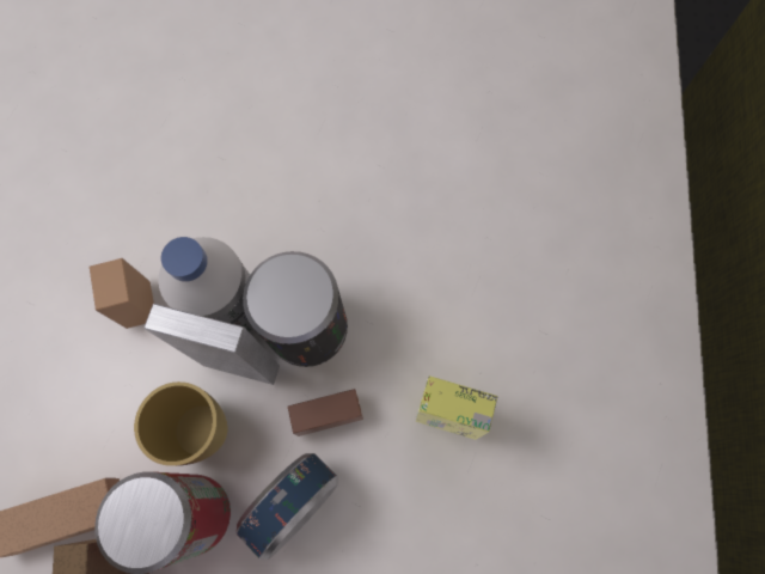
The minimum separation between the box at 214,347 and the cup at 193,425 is 22 millimeters.
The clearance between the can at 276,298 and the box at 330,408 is 33 millimeters.
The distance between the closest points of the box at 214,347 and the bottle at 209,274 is 5 millimeters.
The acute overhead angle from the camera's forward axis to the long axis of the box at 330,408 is 79°.
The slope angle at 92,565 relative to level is 89°.
